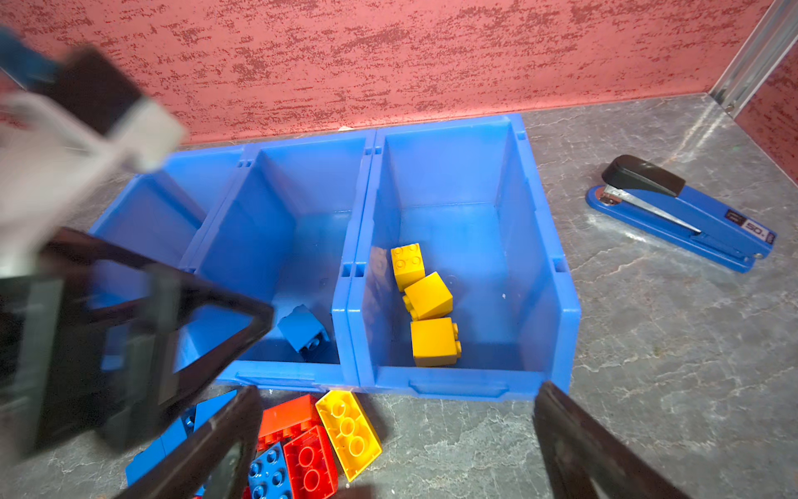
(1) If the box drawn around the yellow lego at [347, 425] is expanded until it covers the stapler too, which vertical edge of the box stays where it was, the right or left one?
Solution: left
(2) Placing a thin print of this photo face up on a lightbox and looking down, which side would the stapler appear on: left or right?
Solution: right
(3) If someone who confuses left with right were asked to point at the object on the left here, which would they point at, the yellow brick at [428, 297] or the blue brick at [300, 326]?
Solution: the yellow brick
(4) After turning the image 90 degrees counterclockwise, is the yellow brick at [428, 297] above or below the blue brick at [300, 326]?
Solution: above
